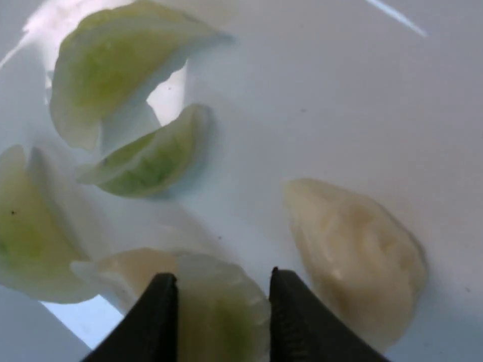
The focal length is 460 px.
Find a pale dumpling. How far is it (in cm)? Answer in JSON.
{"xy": [360, 253], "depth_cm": 12.6}
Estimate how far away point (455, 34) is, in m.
0.129
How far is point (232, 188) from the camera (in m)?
0.154
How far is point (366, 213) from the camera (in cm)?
13.5
